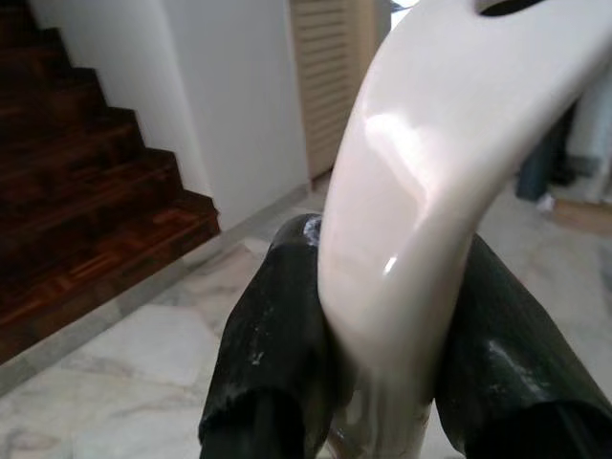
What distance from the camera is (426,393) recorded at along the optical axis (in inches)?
2.57

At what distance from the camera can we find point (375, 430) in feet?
0.22

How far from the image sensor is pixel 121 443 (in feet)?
2.79

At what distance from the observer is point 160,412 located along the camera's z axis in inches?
35.25

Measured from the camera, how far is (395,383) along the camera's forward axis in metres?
0.06

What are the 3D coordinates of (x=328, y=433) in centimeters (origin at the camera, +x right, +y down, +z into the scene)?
(0.4, 3.8, 6.9)

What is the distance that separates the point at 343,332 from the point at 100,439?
1.04 meters

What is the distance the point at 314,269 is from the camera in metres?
0.07

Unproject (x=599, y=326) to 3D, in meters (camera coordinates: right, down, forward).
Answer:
(0.689, 0.244, 0.912)

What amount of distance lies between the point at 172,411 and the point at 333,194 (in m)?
0.99

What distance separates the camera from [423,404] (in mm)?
67

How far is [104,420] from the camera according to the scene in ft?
2.94

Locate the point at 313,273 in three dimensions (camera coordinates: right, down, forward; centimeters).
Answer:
(0.1, 0.8, 6.5)

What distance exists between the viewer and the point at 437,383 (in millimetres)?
64
